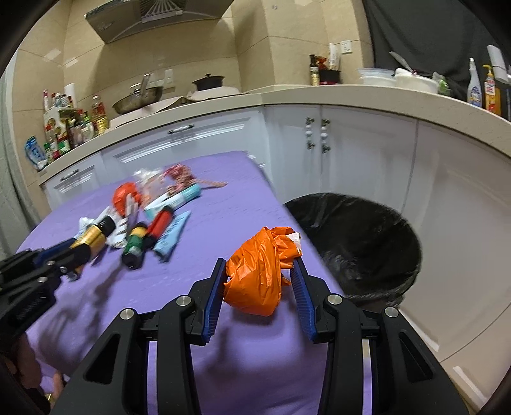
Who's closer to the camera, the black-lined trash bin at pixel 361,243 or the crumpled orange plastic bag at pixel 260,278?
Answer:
The crumpled orange plastic bag.
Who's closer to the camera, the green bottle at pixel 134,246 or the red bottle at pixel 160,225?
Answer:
The green bottle.
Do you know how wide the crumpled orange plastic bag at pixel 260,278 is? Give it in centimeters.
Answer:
3.1 cm.
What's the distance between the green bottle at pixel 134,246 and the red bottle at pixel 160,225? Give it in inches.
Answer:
1.7 in.
